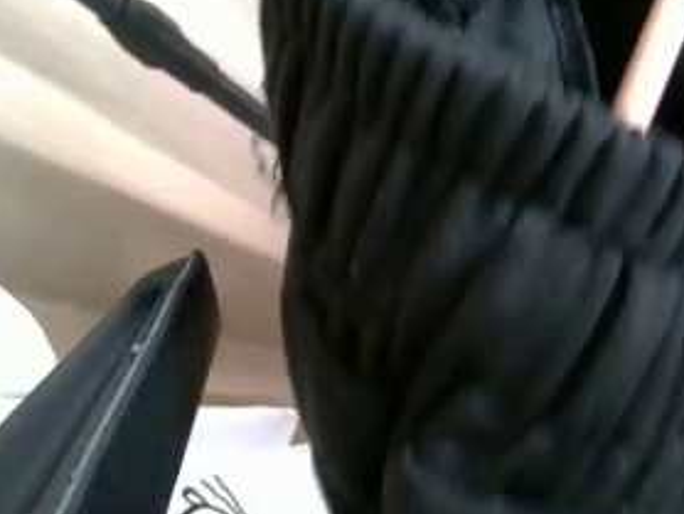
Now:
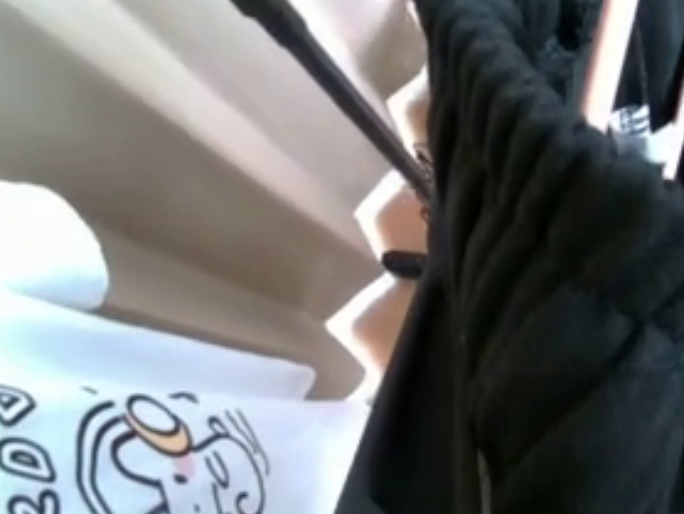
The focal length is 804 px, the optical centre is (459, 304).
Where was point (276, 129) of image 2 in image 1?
[226, 173]
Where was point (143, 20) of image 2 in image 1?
[67, 87]
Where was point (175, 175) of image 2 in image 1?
[123, 240]
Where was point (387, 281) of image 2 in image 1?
hidden
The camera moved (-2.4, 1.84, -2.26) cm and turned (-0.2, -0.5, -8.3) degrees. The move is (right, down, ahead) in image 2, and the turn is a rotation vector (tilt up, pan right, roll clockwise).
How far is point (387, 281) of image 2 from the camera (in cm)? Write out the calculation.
In image 1: hidden, so can't triangulate
Depth by eye ≈ 134.9 cm
